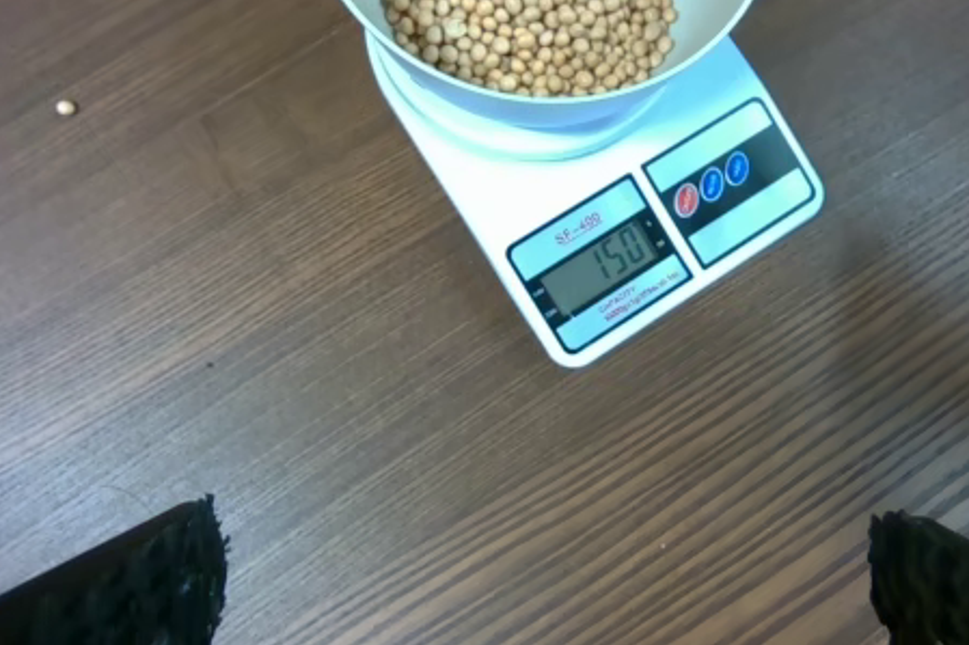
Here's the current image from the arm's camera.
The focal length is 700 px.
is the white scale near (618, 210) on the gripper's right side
Yes.
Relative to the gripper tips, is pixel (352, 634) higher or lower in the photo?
Lower.
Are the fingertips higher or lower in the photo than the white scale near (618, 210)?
Lower.
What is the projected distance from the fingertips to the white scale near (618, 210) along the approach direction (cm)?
About 22.9cm.
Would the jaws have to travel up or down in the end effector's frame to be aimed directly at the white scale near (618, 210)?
Down.
